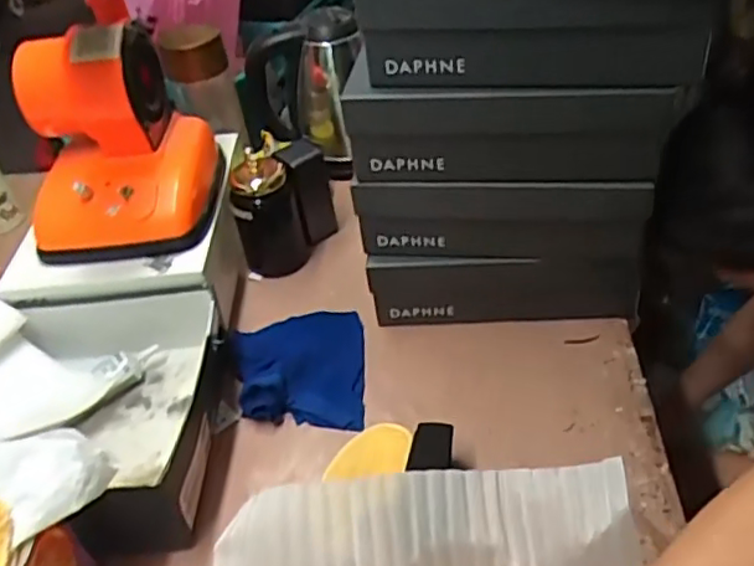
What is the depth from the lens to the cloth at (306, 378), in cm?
79.0
